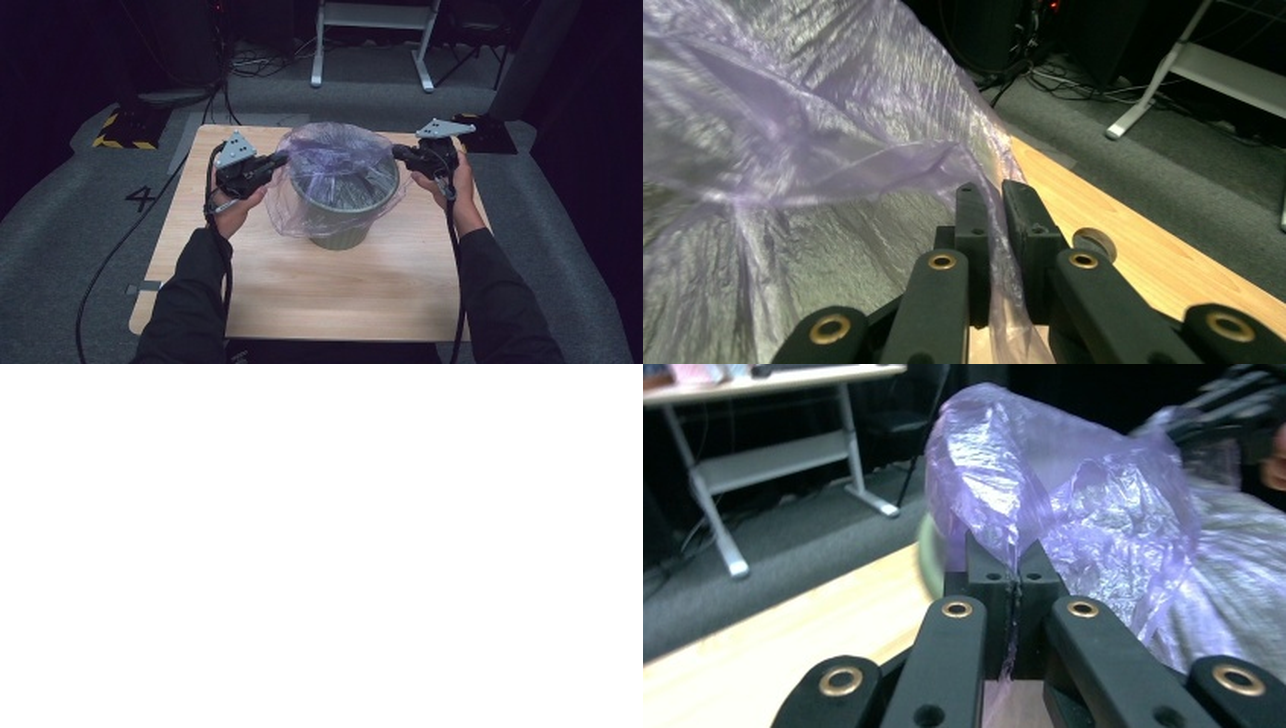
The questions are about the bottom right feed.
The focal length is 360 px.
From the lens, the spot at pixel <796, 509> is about 203 centimeters away.
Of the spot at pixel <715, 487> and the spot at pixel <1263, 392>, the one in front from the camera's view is the spot at pixel <1263, 392>.
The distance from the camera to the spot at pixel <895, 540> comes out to 177 centimeters.
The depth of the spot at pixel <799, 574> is 154 centimeters.
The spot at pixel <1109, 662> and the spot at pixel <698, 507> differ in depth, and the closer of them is the spot at pixel <1109, 662>.
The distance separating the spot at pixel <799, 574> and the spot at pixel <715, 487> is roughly 57 centimeters.
